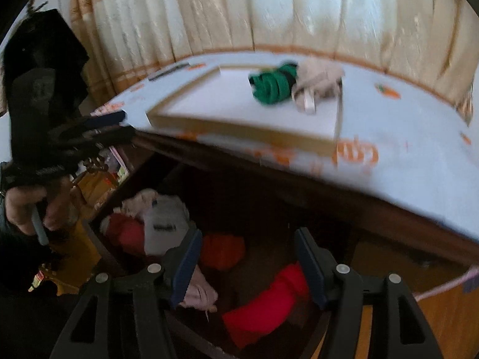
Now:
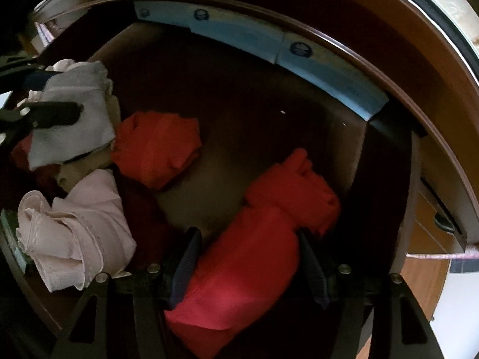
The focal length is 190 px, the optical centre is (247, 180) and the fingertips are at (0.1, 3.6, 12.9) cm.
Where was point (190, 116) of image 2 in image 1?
[239, 235]
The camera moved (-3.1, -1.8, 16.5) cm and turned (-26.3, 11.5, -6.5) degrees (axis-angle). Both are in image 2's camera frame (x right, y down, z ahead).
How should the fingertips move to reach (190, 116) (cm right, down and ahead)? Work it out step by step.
In image 1: (239, 235)
Lens distortion: too large to triangulate
Depth ≈ 14.3 cm
Right of the camera ≈ -4.7 cm
Down from the camera ≈ -5.2 cm
Offset = (right, down, depth) - fingertips = (-4.7, -5.2, 14.3) - (0.1, 3.6, 12.9) = (-4.8, -8.8, 1.4) cm
Between the fingers? no
